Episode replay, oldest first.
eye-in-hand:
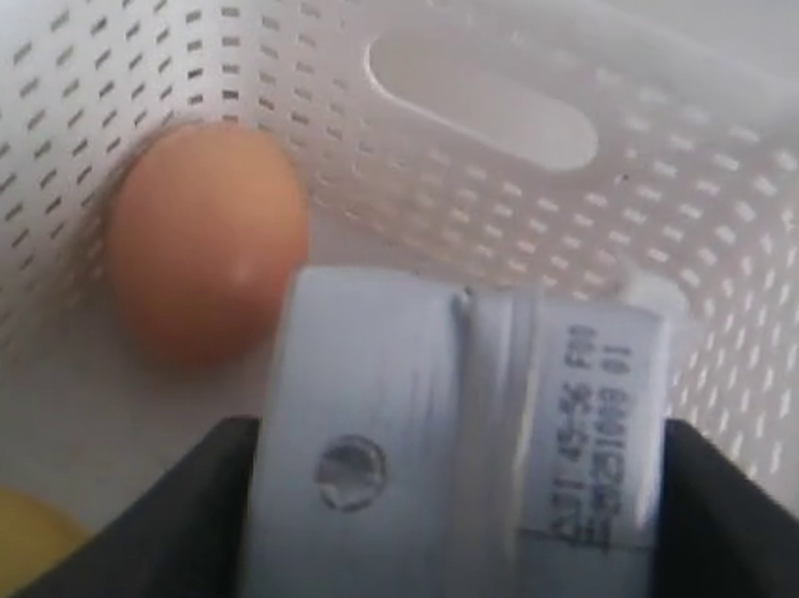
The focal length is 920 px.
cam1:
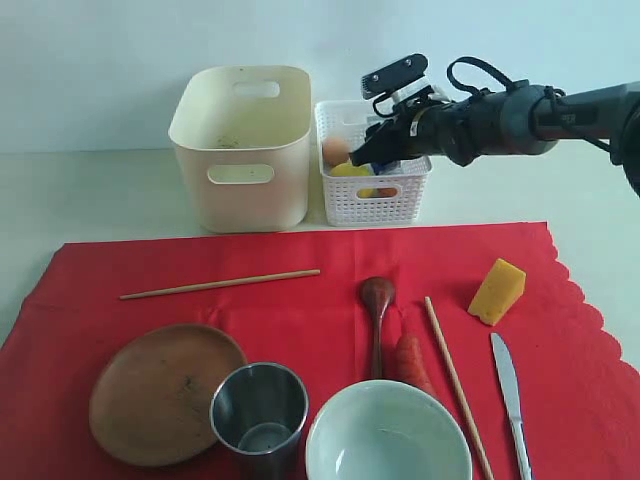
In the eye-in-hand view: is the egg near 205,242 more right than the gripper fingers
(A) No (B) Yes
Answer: (A)
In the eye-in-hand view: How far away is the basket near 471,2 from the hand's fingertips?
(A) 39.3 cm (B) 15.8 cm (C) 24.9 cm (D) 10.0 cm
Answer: (D)
